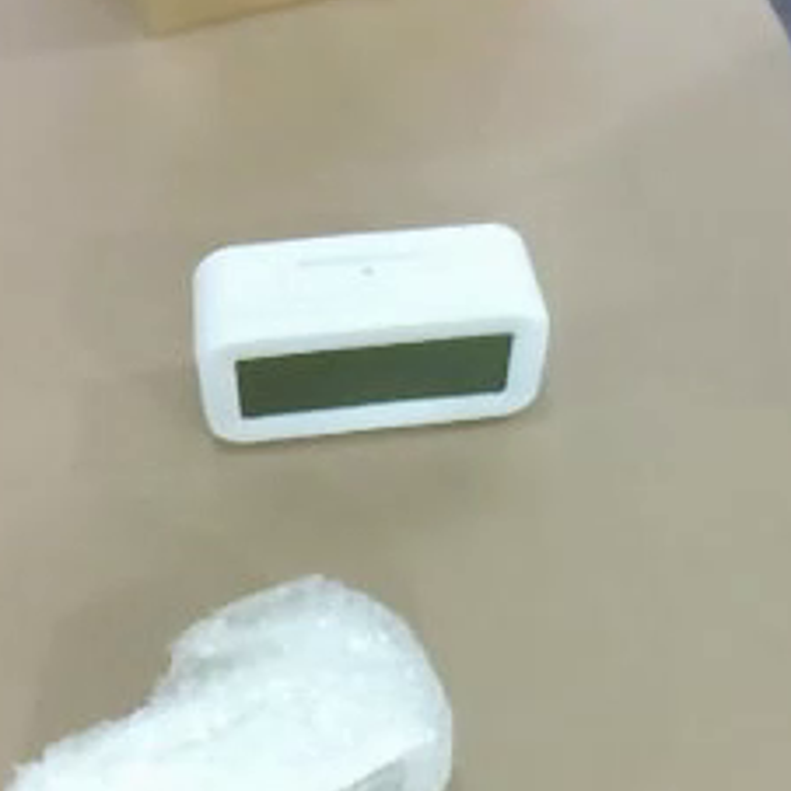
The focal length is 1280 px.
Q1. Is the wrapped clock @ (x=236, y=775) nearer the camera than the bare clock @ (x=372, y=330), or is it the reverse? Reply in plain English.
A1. In this photo, of the wrapped clock @ (x=236, y=775) and the bare clock @ (x=372, y=330), the one closer to the camera is the wrapped clock.

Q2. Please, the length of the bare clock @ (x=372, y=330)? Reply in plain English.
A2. The overall length of the bare clock @ (x=372, y=330) works out to 13.5 centimeters.

